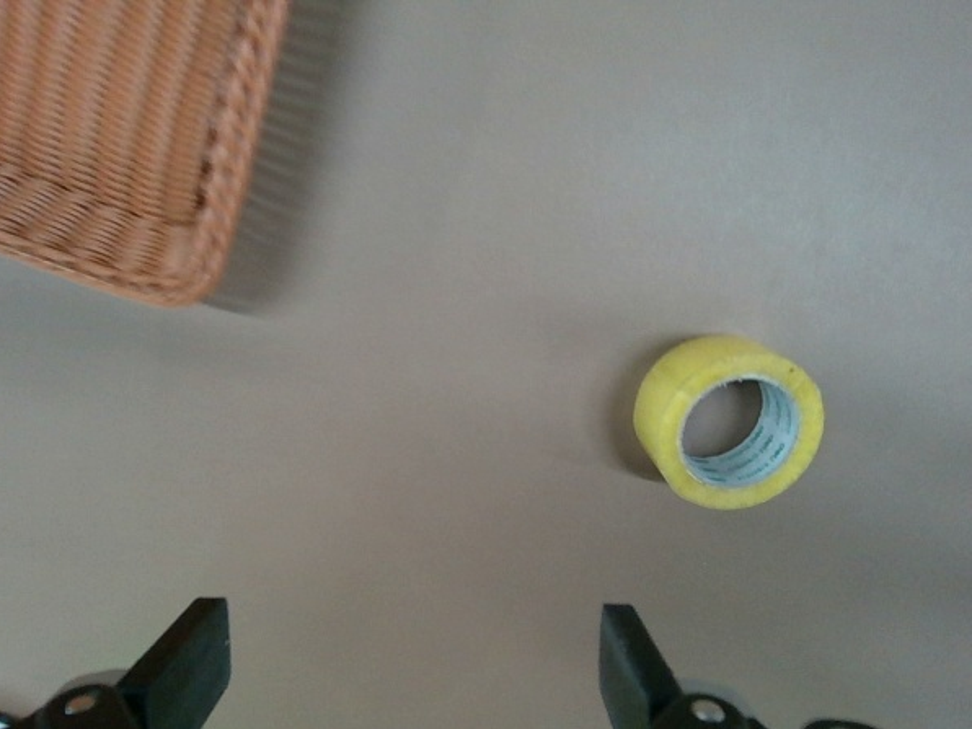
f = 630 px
distance left right from fingers to the tape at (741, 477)? Measure in cm. Format: JSON Count right as positive. -> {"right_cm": 20.6}
Estimate the sideways and vertical offset of the brown basket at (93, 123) from the gripper's line of sight. Measure in cm. Format: JSON Count right and up as positive. -> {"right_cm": -21.0, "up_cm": 21.0}
What's the remaining forward stroke to the brown basket? Measure in cm. Format: JSON -> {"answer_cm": 23.6}
